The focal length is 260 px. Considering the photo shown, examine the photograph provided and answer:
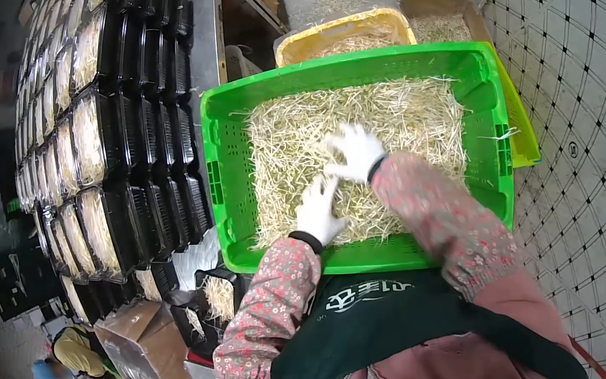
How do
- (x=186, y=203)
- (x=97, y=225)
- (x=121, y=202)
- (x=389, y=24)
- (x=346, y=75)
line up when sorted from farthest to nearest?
1. (x=389, y=24)
2. (x=186, y=203)
3. (x=346, y=75)
4. (x=121, y=202)
5. (x=97, y=225)

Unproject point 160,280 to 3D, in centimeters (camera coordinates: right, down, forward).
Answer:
(-45.8, 29.1, 71.4)

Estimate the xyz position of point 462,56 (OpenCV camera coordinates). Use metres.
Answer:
(0.301, -0.251, 0.379)

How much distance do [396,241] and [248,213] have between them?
1.124 ft

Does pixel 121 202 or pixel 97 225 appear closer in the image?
pixel 97 225

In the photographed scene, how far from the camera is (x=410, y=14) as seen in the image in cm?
100.9

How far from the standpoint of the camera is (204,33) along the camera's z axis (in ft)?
1.903

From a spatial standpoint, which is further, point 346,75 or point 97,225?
point 346,75

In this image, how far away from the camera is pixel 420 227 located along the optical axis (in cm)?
35.4

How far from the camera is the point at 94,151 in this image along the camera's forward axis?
0.355 meters

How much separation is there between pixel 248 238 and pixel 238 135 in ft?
0.825

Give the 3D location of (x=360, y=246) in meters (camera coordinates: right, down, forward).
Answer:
(0.126, 0.125, 0.554)

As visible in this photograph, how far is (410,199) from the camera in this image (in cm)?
37.4

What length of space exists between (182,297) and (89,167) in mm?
546

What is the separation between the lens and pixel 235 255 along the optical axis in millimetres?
552

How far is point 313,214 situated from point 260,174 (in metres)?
0.199

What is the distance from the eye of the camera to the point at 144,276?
0.687m

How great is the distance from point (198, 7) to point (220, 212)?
23.27 inches

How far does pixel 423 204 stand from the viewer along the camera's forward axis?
34.2cm

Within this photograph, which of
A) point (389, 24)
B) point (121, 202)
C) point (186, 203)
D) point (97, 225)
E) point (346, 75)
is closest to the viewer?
point (97, 225)

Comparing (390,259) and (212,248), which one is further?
(212,248)

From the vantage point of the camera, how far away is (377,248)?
1.745 ft

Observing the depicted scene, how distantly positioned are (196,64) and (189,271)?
594 millimetres
